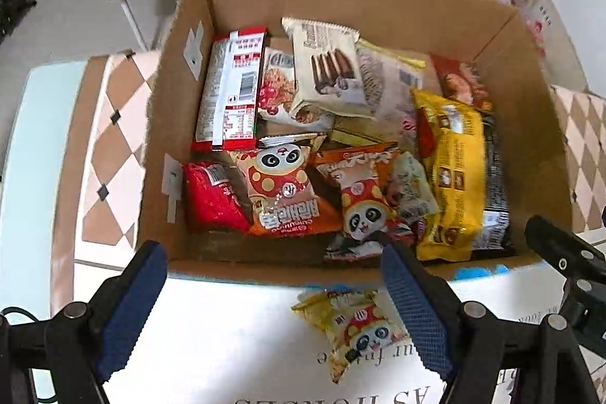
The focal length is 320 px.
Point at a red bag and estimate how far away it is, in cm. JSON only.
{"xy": [213, 198], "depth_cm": 24.9}
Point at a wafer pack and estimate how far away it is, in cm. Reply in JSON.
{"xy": [328, 67], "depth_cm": 27.1}
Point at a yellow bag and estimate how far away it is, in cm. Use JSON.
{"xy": [453, 171], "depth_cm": 25.2}
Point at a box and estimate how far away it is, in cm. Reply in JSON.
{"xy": [526, 93], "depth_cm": 24.1}
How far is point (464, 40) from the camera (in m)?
0.299
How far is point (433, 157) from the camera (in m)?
0.260
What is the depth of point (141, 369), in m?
0.243
